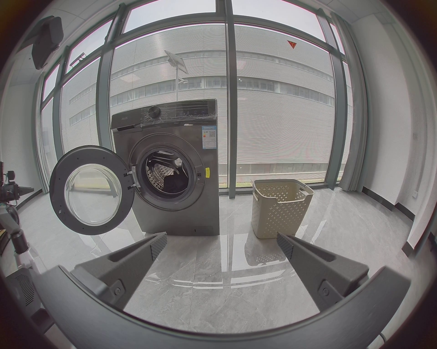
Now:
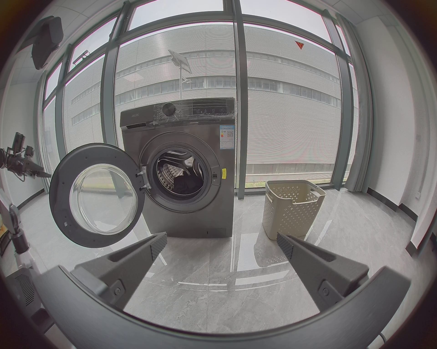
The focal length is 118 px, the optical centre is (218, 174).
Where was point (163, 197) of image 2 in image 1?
[152, 195]
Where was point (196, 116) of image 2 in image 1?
[180, 118]
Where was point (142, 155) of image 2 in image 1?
[131, 155]
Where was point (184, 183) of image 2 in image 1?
[173, 182]
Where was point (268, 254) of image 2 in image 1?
[255, 252]
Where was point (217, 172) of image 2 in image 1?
[201, 171]
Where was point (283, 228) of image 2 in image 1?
[270, 227]
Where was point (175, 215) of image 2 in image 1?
[164, 213]
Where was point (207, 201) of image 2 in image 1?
[193, 199]
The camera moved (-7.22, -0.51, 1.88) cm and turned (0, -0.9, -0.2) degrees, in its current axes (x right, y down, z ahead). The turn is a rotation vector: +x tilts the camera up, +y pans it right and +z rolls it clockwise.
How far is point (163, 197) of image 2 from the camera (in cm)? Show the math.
Match in image 1: (152, 195)
Lens distortion: too large to triangulate
Estimated depth ≈ 62.6 cm
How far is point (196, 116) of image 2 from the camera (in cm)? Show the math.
Match in image 1: (180, 118)
Lens distortion: too large to triangulate
Estimated depth ≈ 47.1 cm
